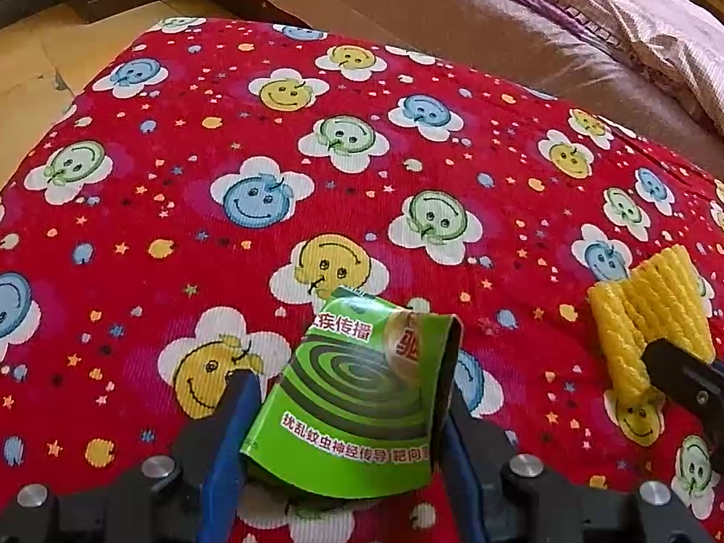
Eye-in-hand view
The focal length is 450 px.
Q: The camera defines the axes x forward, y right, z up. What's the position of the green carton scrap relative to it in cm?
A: (10.3, 0.3, -3.4)
